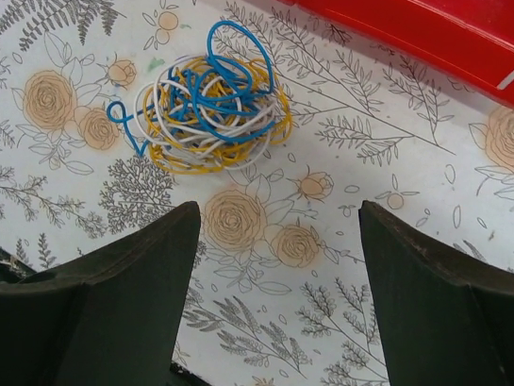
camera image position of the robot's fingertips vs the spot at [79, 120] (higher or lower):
lower
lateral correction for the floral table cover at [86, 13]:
left
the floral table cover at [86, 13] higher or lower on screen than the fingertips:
higher
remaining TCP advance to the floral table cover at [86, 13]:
14.1 cm
